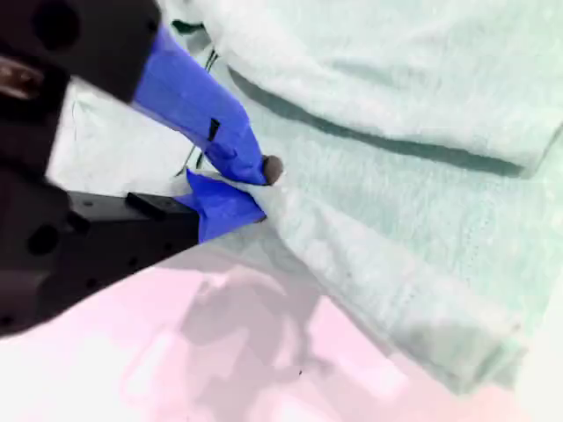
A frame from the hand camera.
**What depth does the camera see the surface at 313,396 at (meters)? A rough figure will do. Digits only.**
0.15

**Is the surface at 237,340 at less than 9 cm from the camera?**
nope

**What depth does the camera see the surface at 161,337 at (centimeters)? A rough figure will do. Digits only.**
20

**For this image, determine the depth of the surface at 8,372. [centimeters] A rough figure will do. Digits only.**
25

